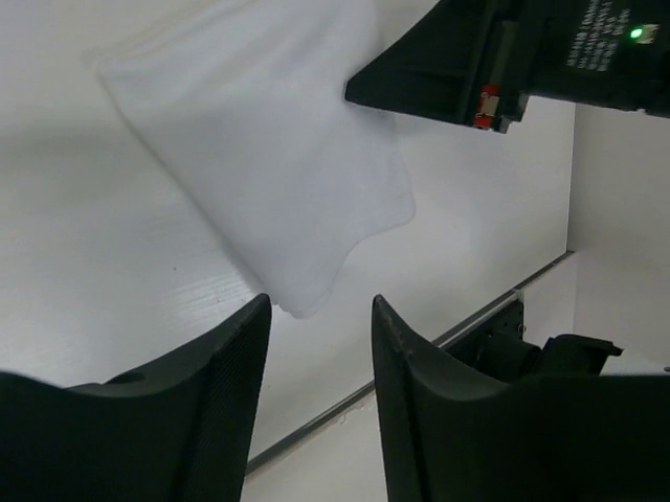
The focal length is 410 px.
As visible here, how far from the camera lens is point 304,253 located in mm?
313

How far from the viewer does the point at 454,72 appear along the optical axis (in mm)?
218

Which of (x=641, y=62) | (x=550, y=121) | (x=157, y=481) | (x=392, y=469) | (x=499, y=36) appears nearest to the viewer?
(x=157, y=481)

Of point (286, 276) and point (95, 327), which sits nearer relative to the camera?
point (95, 327)

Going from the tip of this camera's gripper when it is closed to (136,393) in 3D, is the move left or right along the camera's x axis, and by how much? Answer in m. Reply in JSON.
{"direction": "left", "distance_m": 0.024}

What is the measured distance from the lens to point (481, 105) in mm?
211

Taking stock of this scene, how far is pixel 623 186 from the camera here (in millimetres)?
592

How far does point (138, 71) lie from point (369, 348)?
0.926 feet

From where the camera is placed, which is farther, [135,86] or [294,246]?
[294,246]

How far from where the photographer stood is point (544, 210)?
57.7 centimetres

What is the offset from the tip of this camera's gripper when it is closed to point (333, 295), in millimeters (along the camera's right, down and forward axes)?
(5, 17, 191)

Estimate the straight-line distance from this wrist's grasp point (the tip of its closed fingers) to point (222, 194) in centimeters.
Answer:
14.3

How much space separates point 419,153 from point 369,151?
65 millimetres

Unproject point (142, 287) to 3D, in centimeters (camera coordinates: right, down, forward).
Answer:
(-11.3, 1.9, 24.1)

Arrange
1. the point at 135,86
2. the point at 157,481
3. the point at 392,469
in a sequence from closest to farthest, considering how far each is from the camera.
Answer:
the point at 157,481, the point at 392,469, the point at 135,86

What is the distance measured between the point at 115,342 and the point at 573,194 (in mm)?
663

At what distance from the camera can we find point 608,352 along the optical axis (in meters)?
0.39

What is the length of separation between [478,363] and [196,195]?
38.7 cm

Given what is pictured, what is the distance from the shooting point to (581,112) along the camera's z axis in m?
0.60

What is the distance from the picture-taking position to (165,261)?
24.7cm

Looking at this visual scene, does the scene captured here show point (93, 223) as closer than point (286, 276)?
Yes

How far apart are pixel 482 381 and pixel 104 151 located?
0.725 feet

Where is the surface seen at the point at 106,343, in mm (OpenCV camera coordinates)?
(-131, 51, 233)

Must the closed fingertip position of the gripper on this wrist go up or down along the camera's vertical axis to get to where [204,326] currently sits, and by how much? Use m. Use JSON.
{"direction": "down", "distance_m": 0.031}

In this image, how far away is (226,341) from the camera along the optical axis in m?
0.10

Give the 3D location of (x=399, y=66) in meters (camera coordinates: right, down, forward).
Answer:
(0.037, -0.108, 0.235)

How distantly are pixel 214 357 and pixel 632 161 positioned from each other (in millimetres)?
678
